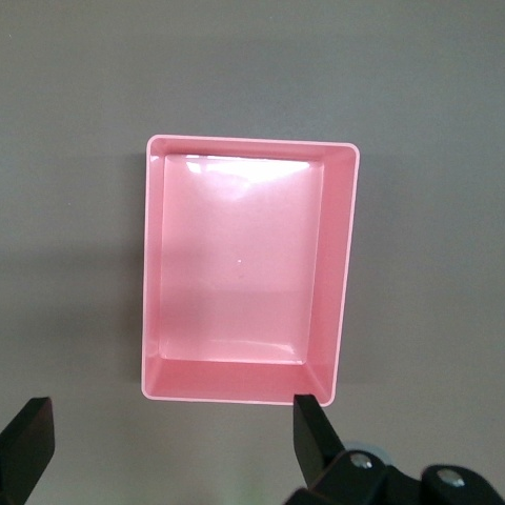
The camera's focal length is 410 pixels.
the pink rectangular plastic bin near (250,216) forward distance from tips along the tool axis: 0.411 m
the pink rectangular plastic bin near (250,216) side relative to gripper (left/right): right
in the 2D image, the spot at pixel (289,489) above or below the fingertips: below
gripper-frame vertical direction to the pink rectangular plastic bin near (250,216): up
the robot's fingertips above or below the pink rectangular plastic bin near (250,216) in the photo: below
